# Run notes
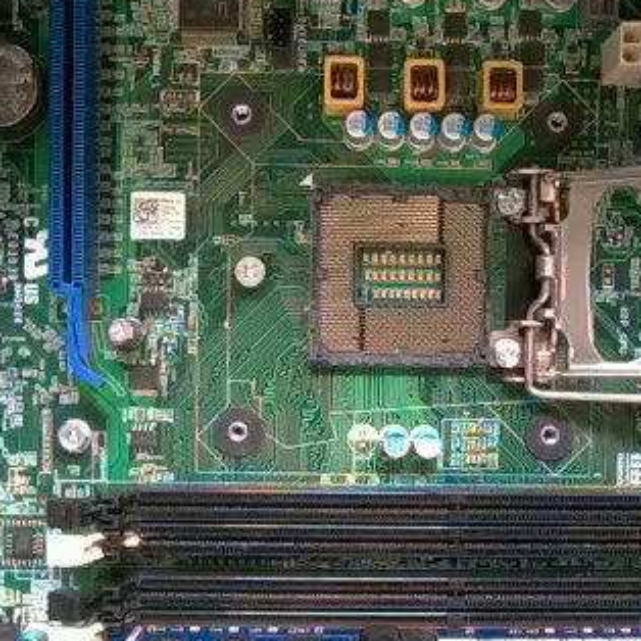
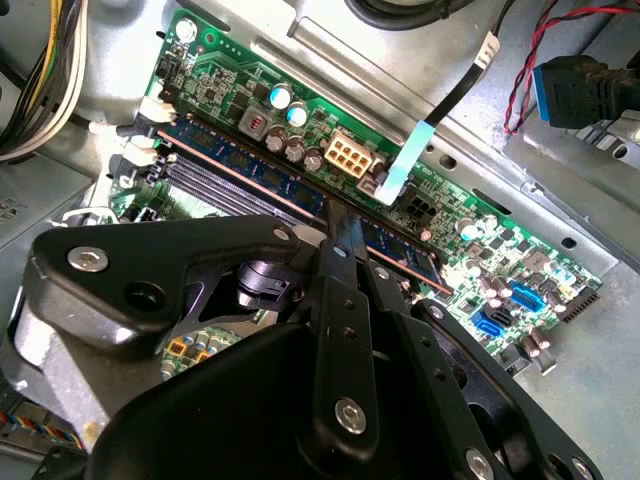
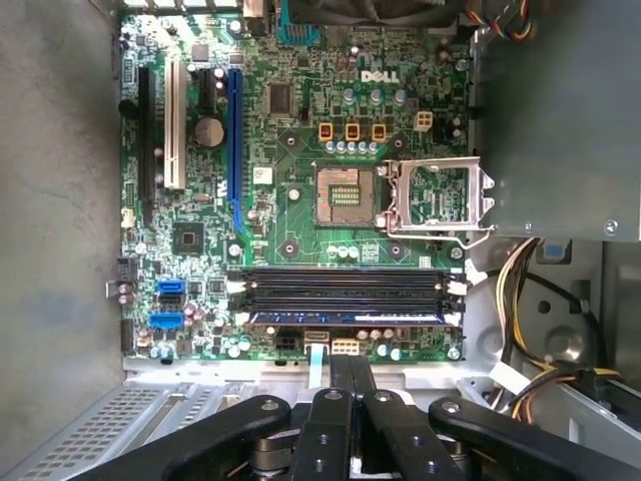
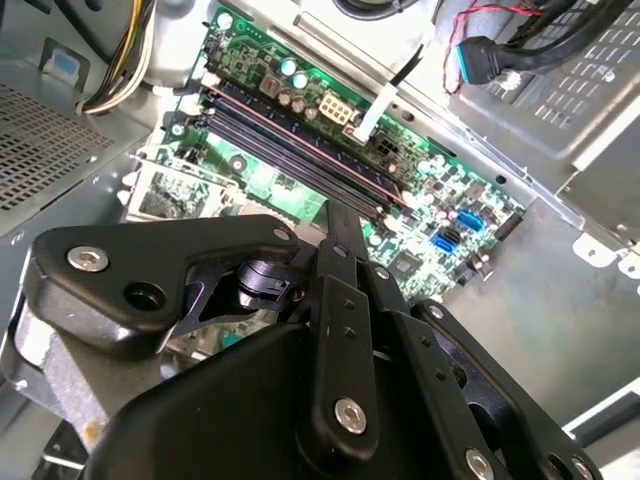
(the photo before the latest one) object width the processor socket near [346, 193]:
4.1 cm
